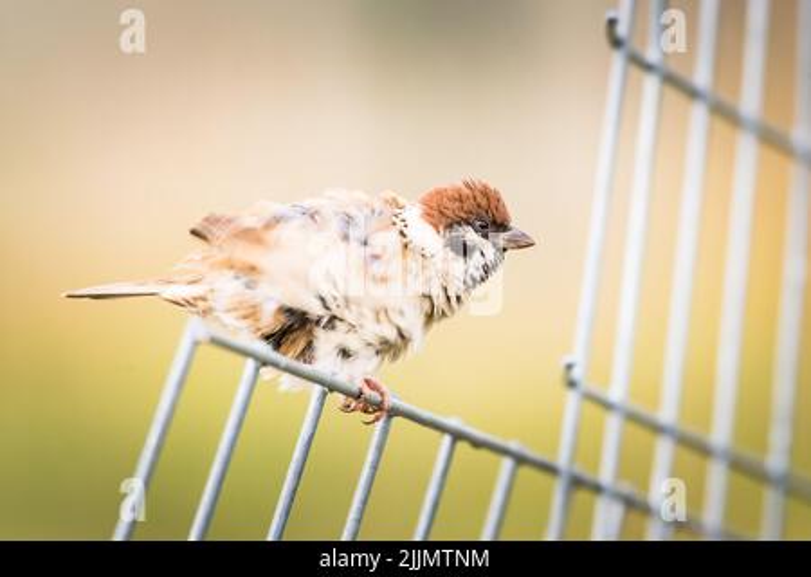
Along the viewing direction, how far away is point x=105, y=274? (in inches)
Estimated at 21.0 inches.
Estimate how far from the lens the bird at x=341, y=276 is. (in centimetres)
Looks like 51.2 centimetres.
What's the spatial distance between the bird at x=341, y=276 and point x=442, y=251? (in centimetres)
3.6 centimetres or so.
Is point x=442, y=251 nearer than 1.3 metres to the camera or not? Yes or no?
yes
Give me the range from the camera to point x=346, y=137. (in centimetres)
Its depth is about 55.6 centimetres.
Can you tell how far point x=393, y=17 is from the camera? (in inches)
22.6 inches.
